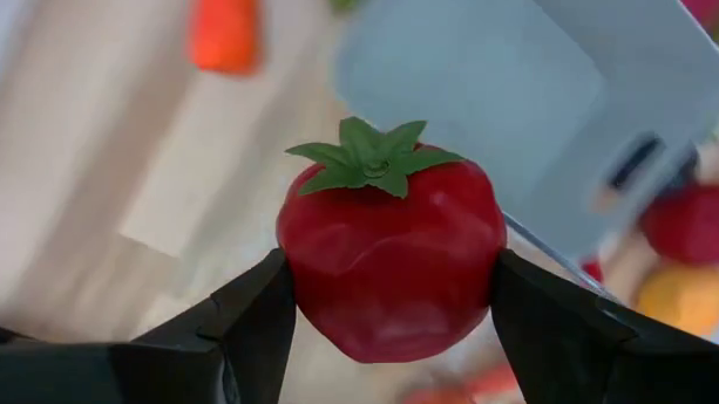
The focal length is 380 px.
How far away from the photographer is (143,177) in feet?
0.816

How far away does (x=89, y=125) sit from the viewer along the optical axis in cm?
23.4

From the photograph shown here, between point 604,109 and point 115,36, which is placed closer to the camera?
point 115,36

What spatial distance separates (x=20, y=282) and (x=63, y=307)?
1.22 inches

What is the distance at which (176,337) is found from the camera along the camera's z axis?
6.0cm

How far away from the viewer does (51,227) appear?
0.248 m

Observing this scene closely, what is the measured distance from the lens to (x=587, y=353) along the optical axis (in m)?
0.066

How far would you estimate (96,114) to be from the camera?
232 mm

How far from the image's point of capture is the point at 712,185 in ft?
0.918

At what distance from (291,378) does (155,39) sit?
0.273m

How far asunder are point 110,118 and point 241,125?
79 millimetres

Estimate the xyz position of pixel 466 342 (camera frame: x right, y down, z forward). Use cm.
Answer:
(9.6, 12.6, 34.0)

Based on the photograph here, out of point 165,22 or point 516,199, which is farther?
point 516,199

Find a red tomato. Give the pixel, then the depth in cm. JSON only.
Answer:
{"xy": [388, 264], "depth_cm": 8.9}

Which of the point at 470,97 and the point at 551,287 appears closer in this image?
the point at 551,287

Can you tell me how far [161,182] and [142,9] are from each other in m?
0.104

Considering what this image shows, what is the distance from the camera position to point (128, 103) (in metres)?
0.233

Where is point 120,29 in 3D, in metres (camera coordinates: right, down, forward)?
(-0.140, -0.101, 0.220)
